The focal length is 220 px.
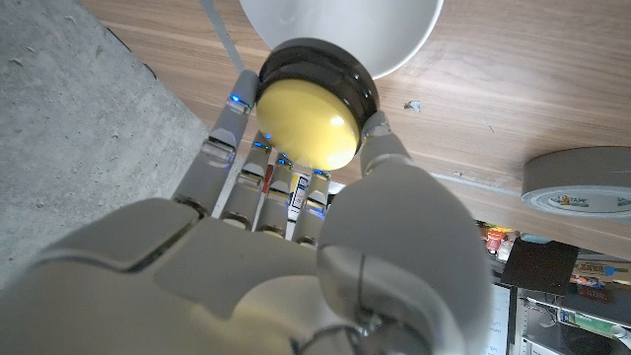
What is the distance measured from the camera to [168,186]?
1.825 ft

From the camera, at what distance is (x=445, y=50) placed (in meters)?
0.22

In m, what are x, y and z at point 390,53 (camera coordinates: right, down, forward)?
(0.066, -0.099, 0.180)

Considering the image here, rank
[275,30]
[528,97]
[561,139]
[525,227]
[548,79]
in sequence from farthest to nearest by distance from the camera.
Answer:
1. [525,227]
2. [561,139]
3. [528,97]
4. [548,79]
5. [275,30]

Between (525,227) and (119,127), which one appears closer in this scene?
(119,127)

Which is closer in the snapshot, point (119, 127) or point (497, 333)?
point (119, 127)

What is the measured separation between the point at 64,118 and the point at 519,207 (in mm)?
893

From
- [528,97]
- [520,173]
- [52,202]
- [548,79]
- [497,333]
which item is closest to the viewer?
[548,79]

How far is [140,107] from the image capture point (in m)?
0.44

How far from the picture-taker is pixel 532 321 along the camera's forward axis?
5.965 feet

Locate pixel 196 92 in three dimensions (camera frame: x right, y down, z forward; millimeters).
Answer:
(-239, -175, 456)

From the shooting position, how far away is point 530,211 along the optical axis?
20.30 inches

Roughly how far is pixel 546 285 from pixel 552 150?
73.3 centimetres

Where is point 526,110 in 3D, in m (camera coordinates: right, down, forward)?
(0.256, -0.079, 0.259)

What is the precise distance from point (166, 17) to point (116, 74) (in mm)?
175

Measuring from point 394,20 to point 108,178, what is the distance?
0.52m

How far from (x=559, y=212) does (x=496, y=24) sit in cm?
34.9

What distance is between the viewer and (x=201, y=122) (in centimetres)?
61.8

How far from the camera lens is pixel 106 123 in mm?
386

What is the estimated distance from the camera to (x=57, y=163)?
33.3cm

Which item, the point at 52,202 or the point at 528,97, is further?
the point at 52,202

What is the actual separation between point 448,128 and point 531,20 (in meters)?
0.16

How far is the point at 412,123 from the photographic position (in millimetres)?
345
